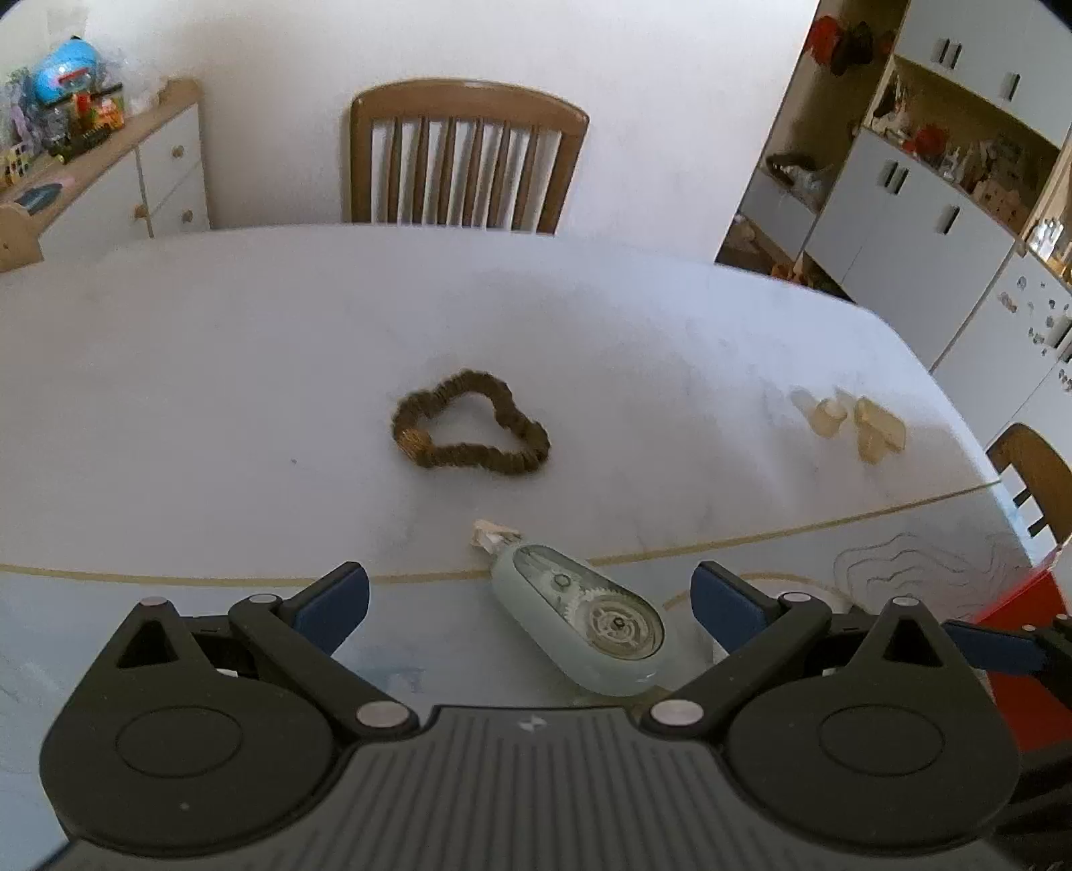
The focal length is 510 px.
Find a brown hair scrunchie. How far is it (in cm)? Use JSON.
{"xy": [426, 403], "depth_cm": 25.7}
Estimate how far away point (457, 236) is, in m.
0.393
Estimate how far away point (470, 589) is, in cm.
21.1
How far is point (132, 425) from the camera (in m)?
0.219
